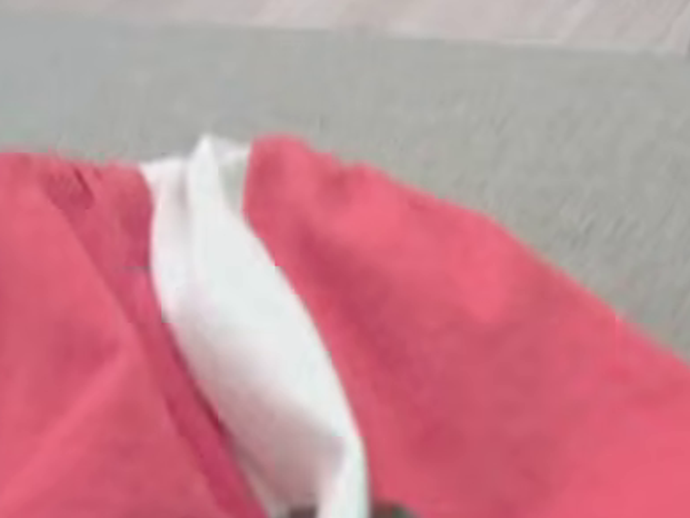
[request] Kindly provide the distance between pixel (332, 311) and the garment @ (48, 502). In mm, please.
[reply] About 46 mm apart.
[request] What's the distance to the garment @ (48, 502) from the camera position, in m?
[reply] Approximately 0.087 m.
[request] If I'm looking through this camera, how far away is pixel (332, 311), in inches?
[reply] The depth is 4.6 in.
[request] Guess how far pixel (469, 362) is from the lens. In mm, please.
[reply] Roughly 114 mm.
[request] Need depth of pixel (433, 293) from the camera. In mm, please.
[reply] Somewhere near 116 mm.
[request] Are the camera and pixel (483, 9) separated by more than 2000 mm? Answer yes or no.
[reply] No.
